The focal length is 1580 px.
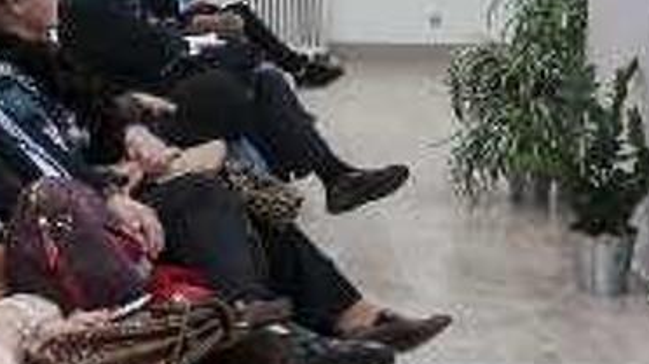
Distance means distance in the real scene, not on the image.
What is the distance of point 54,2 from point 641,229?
6.61 feet

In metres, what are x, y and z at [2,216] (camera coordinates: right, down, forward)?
(-0.59, 0.06, 2.90)

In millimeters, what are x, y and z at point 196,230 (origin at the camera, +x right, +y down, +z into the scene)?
(-253, 96, 3121)

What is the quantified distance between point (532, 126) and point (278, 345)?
2.90 meters

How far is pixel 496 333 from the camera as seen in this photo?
4.31 m

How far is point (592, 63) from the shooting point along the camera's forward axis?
5269 mm

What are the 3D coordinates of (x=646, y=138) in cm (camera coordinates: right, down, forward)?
(95, -13, 467)

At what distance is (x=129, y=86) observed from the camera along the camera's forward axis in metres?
4.98

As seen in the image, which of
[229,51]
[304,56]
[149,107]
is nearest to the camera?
[149,107]

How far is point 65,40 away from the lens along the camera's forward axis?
15.8 feet

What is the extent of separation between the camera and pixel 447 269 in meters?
4.97

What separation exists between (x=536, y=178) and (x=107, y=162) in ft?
7.20

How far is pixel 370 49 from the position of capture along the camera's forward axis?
35.4ft

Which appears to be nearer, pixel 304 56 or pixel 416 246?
pixel 416 246

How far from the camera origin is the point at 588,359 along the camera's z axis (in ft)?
13.4

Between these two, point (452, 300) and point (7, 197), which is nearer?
point (7, 197)

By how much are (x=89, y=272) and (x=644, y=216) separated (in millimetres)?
2588

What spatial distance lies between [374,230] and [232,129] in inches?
33.9

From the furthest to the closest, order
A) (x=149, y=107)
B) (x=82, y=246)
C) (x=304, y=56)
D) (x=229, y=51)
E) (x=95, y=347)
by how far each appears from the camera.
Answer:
(x=304, y=56) → (x=229, y=51) → (x=149, y=107) → (x=82, y=246) → (x=95, y=347)

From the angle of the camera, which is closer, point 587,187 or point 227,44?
point 587,187

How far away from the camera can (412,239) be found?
17.5 ft

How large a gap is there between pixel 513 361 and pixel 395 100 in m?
4.66

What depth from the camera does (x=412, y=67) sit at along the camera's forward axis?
10.2 m
